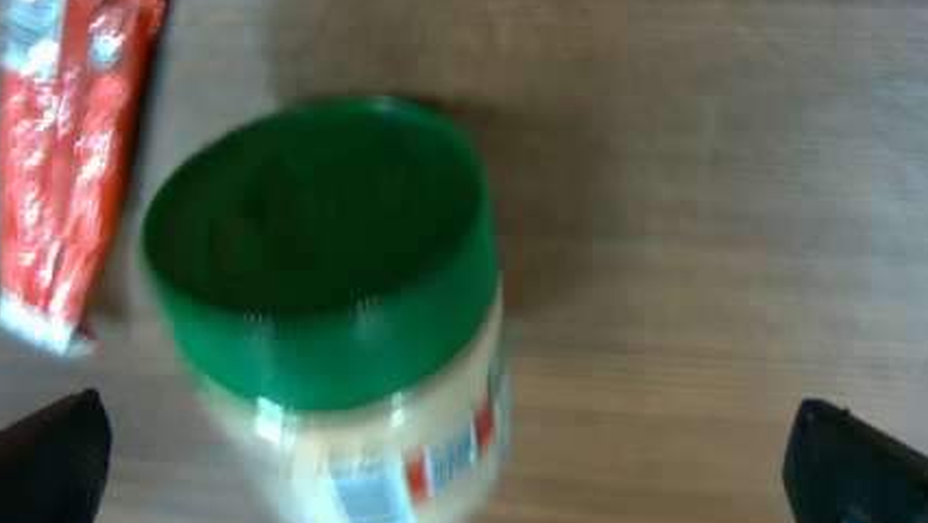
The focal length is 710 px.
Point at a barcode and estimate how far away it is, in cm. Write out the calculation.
Location: (373, 497)
Endpoints: (342, 513), (409, 503)
Apparent span = sqrt((409 - 342)**2 + (513 - 503)**2) = 68 px
True span ~ 1.3 cm
Depth = focal length * true span / apparent span = 710 * 1.3 / 68 = 13.6 cm
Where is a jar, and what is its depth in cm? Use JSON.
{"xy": [319, 249], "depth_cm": 12.2}
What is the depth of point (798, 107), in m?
0.144
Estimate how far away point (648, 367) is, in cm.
20.3
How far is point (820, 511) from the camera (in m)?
0.086
